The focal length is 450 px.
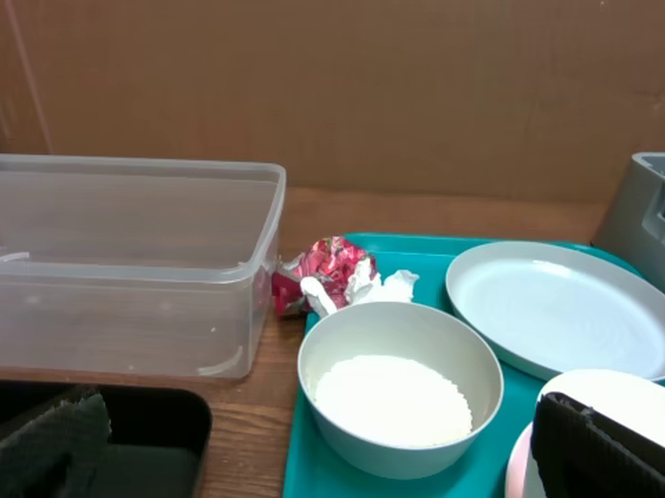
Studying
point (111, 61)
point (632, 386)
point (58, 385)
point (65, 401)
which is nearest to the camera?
point (65, 401)

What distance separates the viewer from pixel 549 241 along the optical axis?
0.501 metres

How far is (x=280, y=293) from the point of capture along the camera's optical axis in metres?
0.357

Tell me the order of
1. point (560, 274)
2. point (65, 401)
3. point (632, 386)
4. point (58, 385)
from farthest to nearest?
1. point (560, 274)
2. point (632, 386)
3. point (58, 385)
4. point (65, 401)

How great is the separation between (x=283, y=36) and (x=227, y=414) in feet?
1.436

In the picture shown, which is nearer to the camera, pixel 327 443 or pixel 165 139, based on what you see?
pixel 327 443

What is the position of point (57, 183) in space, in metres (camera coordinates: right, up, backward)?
(-0.260, 0.062, -0.416)

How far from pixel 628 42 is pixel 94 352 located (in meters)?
0.617

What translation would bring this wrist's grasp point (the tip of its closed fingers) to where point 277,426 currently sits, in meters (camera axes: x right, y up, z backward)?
(-0.032, -0.079, -0.190)

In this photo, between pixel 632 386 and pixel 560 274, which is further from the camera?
pixel 560 274

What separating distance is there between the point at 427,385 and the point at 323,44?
16.43 inches

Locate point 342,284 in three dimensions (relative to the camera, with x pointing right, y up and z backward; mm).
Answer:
(8, -28, -357)

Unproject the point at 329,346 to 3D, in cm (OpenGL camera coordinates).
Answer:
(-0.3, -6.6, -30.4)

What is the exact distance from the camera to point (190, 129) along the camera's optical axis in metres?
0.605

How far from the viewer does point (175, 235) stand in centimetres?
43.7

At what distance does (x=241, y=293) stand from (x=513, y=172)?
1.504 ft

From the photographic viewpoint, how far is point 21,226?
43.7 cm

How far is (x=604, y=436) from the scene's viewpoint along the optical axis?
0.245ft

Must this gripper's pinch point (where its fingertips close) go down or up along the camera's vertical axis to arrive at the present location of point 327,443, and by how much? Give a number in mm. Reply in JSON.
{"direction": "down", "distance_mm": 74}

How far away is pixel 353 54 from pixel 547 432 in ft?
1.715

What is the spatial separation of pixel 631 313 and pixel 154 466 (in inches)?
15.28

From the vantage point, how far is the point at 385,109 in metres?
0.568

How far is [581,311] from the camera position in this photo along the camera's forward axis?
38.9 cm

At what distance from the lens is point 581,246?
465 mm

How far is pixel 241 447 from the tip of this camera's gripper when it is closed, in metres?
0.203

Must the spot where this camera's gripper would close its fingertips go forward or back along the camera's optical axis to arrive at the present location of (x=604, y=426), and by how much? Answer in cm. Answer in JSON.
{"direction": "back", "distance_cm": 1.9}

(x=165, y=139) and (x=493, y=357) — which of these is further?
(x=165, y=139)
